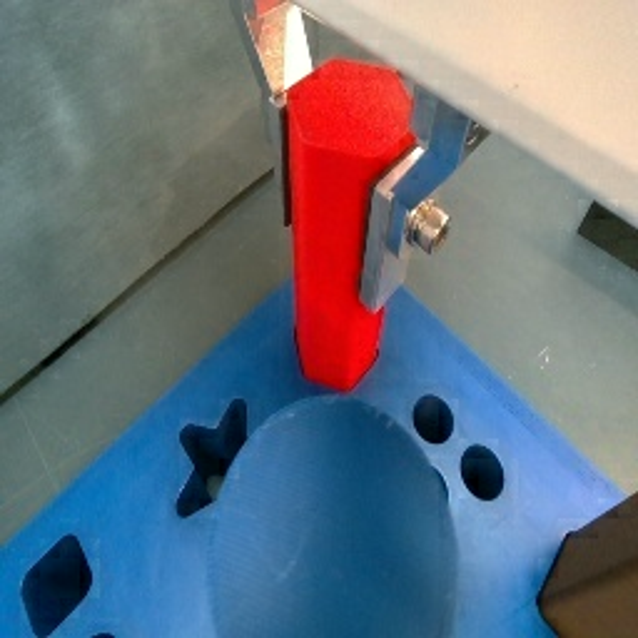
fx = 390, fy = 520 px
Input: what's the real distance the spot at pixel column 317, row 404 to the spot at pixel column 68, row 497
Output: About 119 millimeters.
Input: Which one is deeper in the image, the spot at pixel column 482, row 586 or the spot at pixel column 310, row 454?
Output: My answer is the spot at pixel column 482, row 586.
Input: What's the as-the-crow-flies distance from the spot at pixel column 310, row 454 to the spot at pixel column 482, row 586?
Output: Somewhere around 84 millimeters.
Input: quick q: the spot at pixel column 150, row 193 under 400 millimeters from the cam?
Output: Yes.
